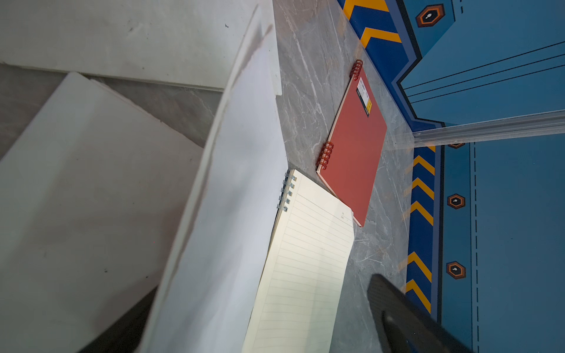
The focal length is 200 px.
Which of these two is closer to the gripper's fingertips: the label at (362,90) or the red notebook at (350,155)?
red notebook
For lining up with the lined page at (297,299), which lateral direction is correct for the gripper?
right
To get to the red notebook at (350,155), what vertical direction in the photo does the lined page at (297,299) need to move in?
up
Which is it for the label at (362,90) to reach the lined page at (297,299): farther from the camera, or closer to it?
closer
